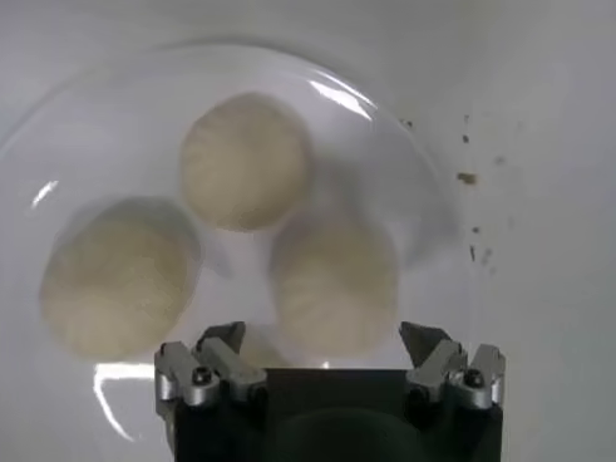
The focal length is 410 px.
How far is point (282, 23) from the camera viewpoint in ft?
0.90

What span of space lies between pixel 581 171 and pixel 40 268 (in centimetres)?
37.0

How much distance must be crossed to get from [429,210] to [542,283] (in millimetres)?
100

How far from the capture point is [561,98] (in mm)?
304

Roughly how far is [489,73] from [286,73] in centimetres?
14.9

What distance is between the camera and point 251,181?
0.838ft

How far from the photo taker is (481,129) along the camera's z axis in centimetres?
29.2

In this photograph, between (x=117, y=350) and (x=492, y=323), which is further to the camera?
(x=492, y=323)

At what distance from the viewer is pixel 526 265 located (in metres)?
0.29

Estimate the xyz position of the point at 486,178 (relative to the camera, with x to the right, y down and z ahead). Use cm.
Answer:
(12.5, -3.7, 28.9)

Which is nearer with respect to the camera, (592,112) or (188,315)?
(188,315)

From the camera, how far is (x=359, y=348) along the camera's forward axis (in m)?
0.27

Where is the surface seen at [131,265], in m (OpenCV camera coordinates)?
(-0.105, 0.020, 0.241)

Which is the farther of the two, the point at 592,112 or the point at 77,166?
the point at 592,112

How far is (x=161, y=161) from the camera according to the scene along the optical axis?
250mm

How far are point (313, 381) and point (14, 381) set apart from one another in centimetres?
18.8

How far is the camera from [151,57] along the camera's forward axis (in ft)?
0.85

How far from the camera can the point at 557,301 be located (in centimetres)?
29.1

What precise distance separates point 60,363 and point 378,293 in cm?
19.4

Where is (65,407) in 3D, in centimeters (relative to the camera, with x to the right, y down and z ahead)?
(-14.0, 10.2, 23.4)

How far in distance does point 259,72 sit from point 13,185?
162mm
